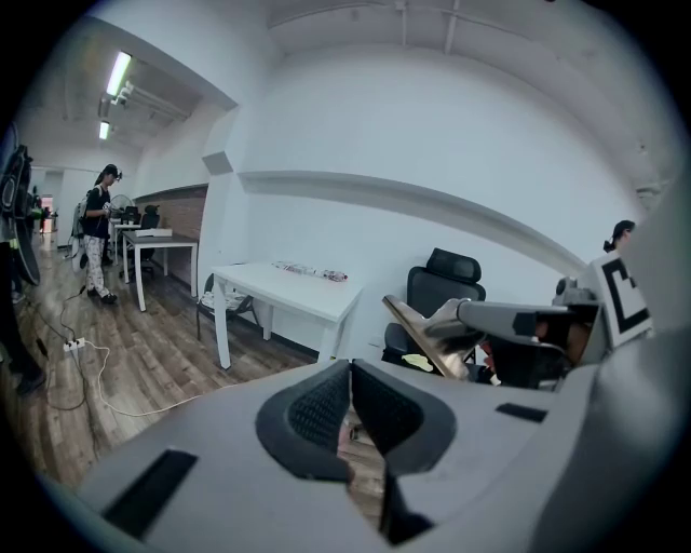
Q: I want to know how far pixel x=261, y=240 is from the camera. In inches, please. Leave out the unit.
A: 53.8
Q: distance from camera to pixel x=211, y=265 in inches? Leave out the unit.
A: 52.8
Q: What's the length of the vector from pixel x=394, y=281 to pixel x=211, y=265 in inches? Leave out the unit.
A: 66.9
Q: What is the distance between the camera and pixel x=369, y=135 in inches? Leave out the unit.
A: 34.5
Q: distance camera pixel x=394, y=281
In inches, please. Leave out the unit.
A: 44.1
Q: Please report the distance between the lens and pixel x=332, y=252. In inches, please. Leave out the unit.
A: 47.6
